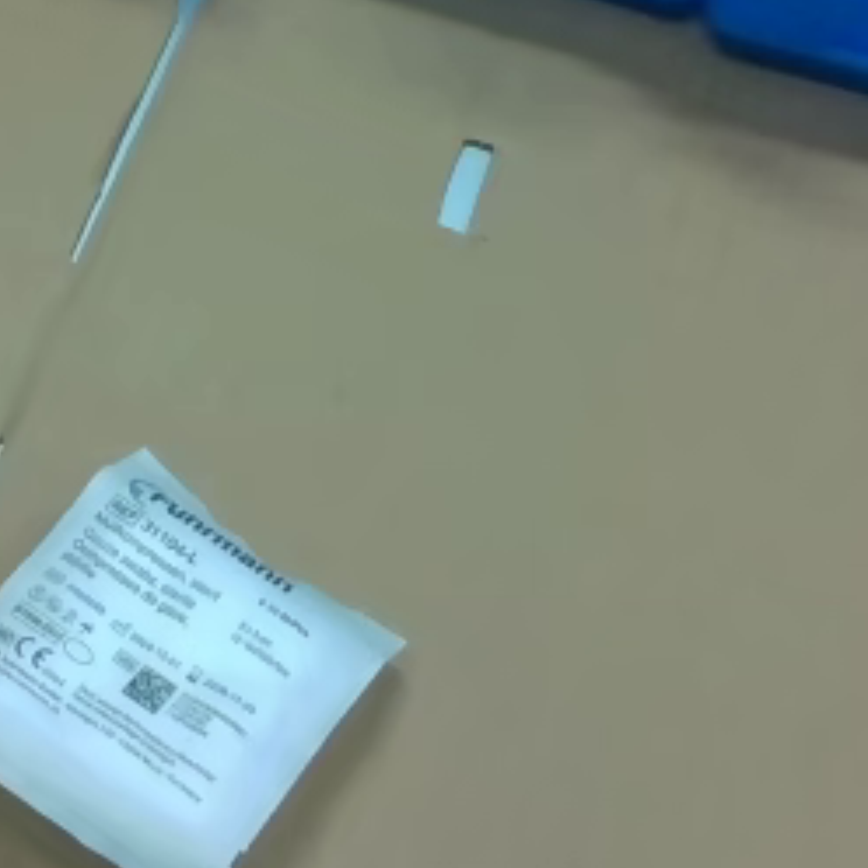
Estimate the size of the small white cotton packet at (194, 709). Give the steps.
Actual size ~ 6.8 cm
Endpoints: (14, 576), (292, 782)
Apparent size = sqrt((292 - 14)**2 + (782 - 576)**2) = 346 px
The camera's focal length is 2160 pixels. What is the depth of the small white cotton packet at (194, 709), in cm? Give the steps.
Depth = focal length * actual size / apparent size = 2160 * 6.8 / 346 = 42.5 cm
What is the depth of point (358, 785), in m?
0.45
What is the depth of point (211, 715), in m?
0.42
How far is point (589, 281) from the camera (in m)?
0.52
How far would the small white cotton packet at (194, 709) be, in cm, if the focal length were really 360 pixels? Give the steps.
Depth = focal length * actual size / apparent size = 360 * 6.8 / 346 = 7.1 cm
